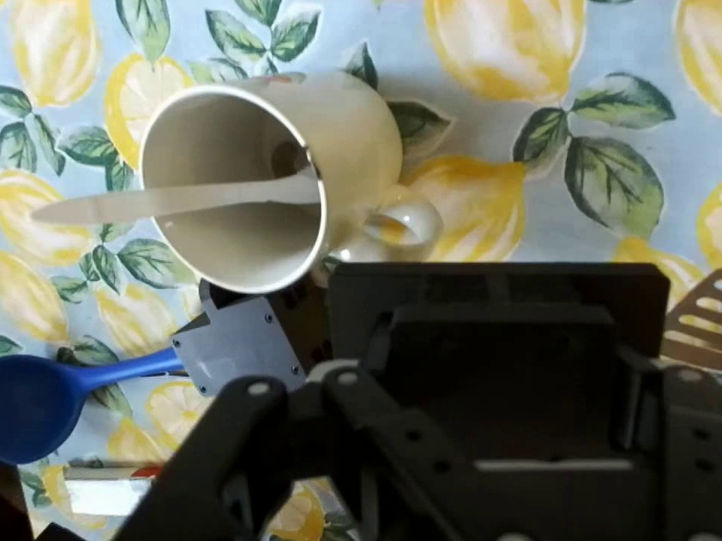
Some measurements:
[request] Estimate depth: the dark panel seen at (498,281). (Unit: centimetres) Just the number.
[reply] 16.4
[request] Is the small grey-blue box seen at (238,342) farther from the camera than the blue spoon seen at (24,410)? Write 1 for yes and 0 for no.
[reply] 0
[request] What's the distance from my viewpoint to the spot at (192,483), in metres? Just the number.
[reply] 0.091
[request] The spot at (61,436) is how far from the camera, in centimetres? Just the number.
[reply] 45.6
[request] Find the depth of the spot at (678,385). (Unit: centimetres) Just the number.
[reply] 11.5
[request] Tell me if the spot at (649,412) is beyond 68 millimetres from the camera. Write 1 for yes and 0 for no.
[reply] 1
